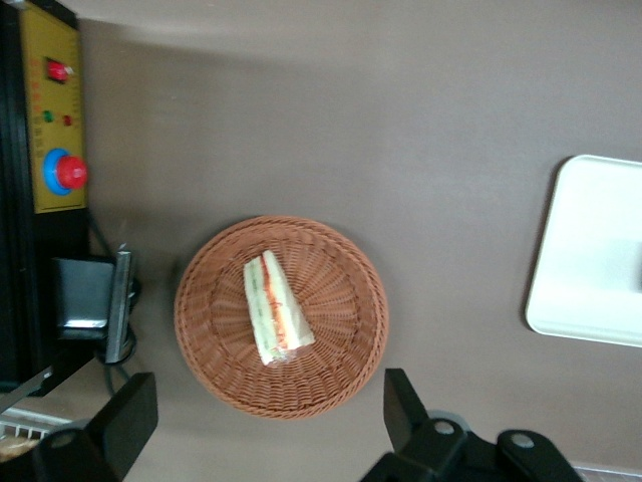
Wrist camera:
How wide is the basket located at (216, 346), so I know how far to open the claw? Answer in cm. 29.0
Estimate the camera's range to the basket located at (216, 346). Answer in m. 0.576
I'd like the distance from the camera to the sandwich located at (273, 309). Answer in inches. 19.1
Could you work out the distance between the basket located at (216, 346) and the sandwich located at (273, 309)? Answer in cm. 14.9
